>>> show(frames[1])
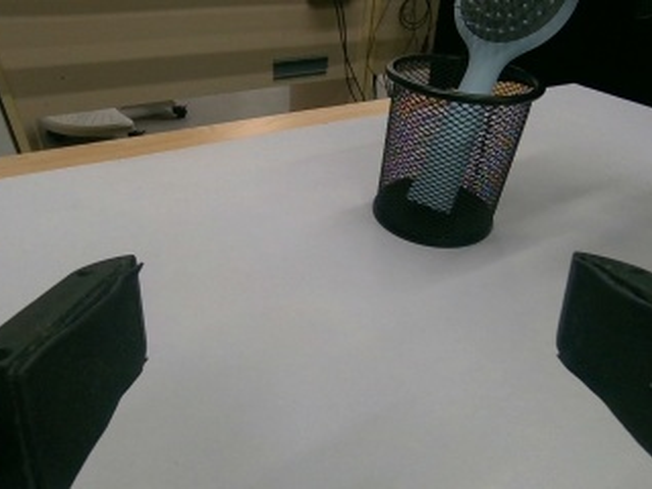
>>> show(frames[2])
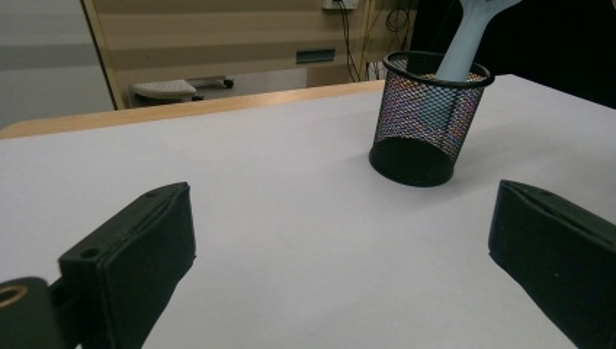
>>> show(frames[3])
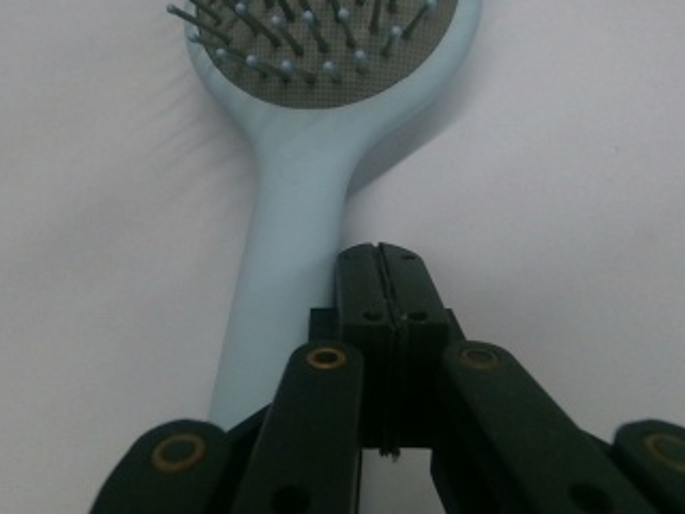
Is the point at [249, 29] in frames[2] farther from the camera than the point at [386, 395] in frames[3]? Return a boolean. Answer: True
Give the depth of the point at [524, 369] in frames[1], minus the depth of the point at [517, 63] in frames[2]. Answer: -846 millimetres.
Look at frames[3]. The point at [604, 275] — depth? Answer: About 116 millimetres.
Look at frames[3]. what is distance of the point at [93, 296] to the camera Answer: About 119 millimetres.
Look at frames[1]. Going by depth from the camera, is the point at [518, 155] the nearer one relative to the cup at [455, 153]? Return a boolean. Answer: False
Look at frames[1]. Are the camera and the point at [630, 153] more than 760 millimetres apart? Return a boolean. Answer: False
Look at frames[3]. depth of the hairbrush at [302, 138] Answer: About 91 millimetres.
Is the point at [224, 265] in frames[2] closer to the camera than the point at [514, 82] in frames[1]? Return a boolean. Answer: True
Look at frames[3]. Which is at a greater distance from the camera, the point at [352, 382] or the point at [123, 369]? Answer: The point at [123, 369].
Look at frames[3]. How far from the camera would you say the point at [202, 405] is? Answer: About 115 millimetres.
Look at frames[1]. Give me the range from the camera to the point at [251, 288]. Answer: About 243 millimetres.
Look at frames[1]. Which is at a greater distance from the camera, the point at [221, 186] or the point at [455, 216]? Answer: The point at [221, 186].
